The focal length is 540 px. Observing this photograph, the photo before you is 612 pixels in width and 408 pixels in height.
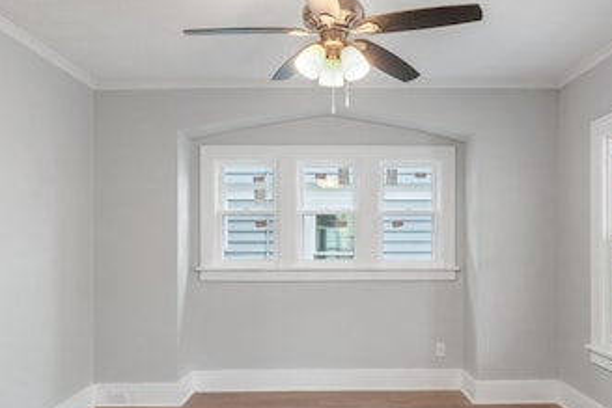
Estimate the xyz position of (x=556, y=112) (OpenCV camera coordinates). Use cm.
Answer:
(199, -72, 421)

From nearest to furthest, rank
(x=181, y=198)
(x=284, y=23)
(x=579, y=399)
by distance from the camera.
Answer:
(x=284, y=23), (x=579, y=399), (x=181, y=198)

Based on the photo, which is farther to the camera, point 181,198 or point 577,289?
point 181,198

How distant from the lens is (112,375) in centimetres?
424

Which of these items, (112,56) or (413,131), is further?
(413,131)

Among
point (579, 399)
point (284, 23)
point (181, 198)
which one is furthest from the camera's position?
point (181, 198)

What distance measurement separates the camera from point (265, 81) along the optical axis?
13.9 ft

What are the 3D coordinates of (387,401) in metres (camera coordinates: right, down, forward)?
(0.66, 1.60, 4.21)

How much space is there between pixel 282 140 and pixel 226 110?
0.59 meters

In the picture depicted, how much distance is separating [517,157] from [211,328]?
290 cm

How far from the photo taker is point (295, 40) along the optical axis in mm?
3371

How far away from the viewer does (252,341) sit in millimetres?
4611

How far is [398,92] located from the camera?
4273mm

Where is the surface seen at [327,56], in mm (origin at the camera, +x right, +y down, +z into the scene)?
(106, -668, 2529)

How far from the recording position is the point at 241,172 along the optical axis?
4815 millimetres

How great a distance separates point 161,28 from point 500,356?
11.0 ft

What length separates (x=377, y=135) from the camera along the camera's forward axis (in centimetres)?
468

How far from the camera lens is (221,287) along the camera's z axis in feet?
15.3

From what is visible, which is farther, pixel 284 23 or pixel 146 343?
pixel 146 343

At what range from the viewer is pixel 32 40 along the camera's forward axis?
343 cm

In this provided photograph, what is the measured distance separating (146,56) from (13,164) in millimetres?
1085

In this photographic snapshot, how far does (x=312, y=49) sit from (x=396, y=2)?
58 centimetres

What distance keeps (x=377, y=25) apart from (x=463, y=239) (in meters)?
2.66
